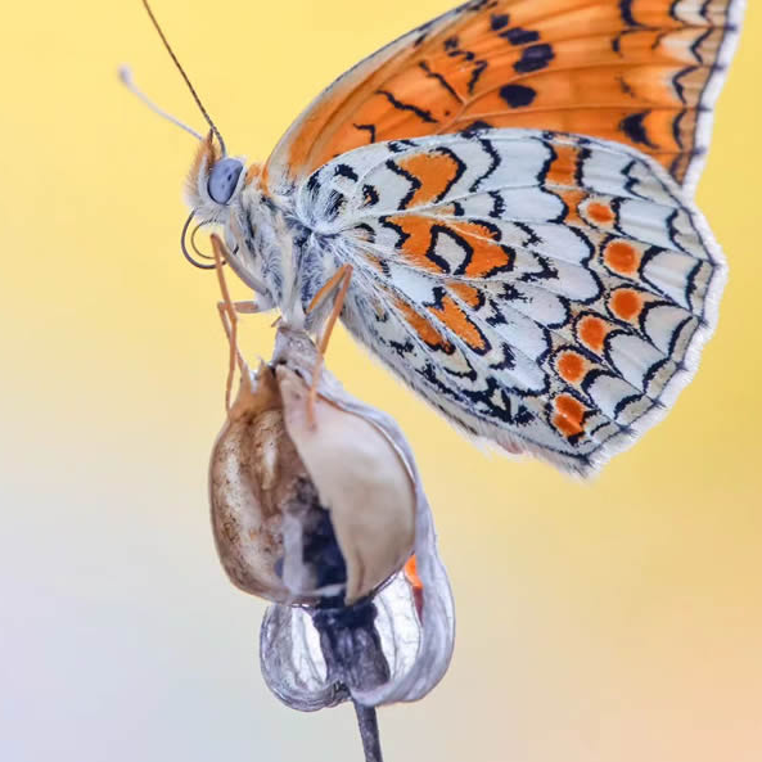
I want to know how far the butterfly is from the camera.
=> approximately 9.7 cm
